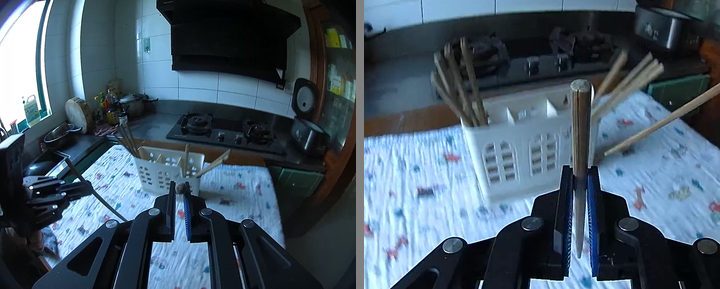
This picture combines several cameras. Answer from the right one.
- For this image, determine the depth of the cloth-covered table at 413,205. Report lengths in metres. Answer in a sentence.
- The depth at the cloth-covered table at 413,205 is 0.371m.
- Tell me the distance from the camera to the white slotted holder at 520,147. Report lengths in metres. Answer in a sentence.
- The range from the camera to the white slotted holder at 520,147 is 0.330m.
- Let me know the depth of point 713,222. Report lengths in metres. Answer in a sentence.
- Point 713,222 has a depth from the camera of 0.326m.
